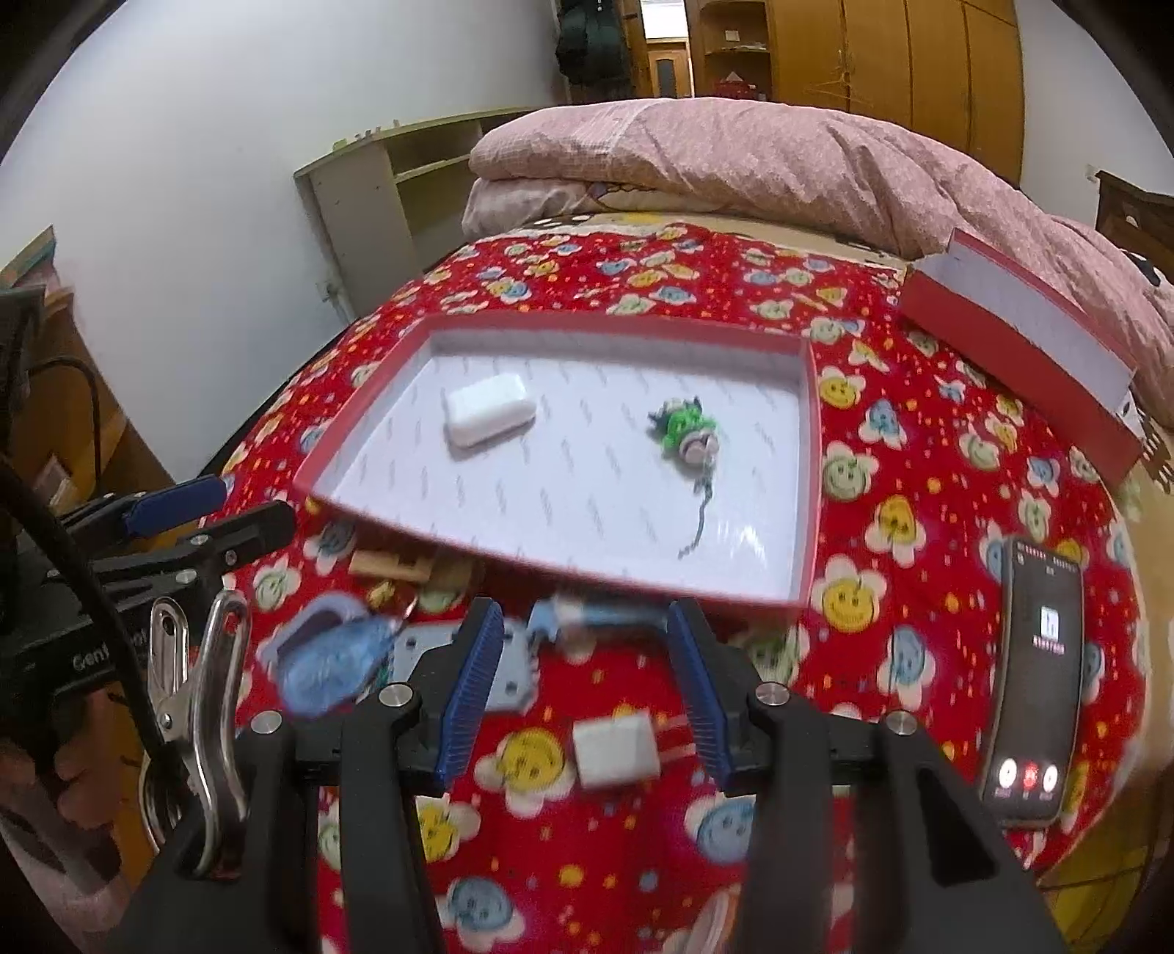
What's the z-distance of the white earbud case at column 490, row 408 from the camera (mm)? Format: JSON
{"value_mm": 258}
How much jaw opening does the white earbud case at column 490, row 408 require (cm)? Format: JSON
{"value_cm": 5.2}
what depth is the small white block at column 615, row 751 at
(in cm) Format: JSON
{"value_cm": 14.1}
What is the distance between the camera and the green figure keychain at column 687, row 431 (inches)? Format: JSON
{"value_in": 8.9}
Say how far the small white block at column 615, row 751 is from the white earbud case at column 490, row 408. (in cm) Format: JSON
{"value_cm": 19.4}
